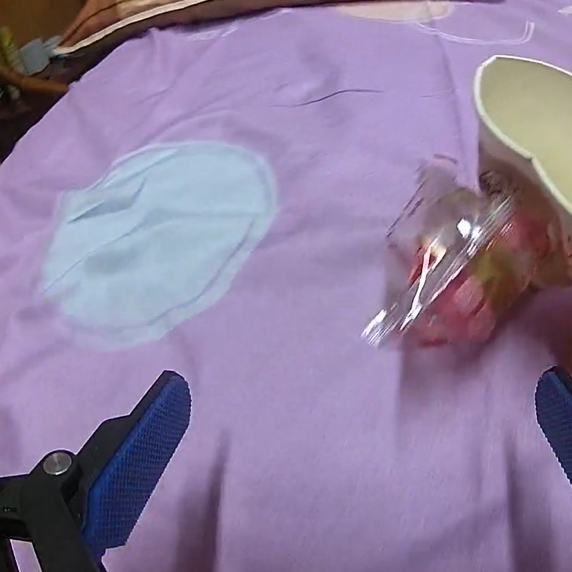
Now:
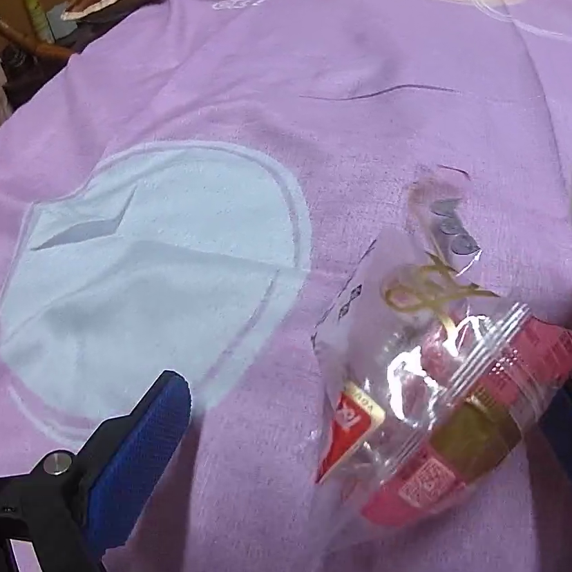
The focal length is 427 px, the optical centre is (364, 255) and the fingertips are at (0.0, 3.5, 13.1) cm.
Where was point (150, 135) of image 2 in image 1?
[152, 140]
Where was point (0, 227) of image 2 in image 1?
[34, 212]
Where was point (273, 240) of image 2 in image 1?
[251, 198]
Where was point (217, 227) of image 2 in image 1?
[210, 194]
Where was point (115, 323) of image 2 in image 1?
[138, 264]
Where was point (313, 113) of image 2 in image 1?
[276, 116]
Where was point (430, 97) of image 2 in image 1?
[365, 97]
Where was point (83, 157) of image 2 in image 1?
[100, 159]
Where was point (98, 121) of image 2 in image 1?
[108, 132]
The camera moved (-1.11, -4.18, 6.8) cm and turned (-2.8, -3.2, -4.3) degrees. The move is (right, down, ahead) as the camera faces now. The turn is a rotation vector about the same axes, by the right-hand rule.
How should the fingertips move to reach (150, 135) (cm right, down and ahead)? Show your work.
Same point in image 1: (152, 140)
Lens distortion: too large to triangulate
Depth by eye ≈ 21.1 cm
Right of the camera ≈ -12.0 cm
Down from the camera ≈ -6.7 cm
From the fingertips = (right, down, depth) - fingertips = (-12.0, -6.7, 21.1) - (0.0, 3.5, 13.1) = (-12.0, -10.2, 8.0) cm
Between the fingers? no
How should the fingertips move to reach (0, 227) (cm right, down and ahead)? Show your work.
Same point in image 1: (34, 212)
Lens distortion: too large to triangulate
Depth by eye ≈ 17.0 cm
Right of the camera ≈ -20.1 cm
Down from the camera ≈ -1.5 cm
From the fingertips = (right, down, depth) - fingertips = (-20.1, -1.5, 17.0) - (0.0, 3.5, 13.1) = (-20.1, -5.0, 3.9) cm
Between the fingers? no
